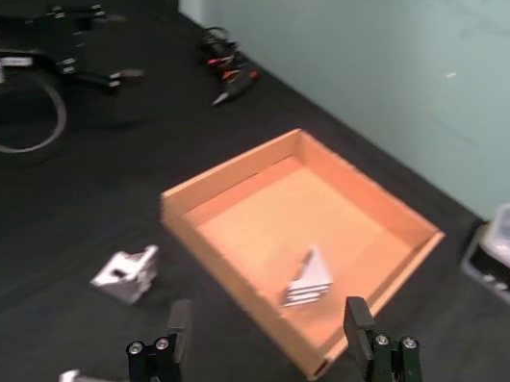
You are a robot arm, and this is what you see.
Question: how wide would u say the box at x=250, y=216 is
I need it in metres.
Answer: 0.200 m

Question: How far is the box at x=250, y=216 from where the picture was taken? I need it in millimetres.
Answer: 401 mm

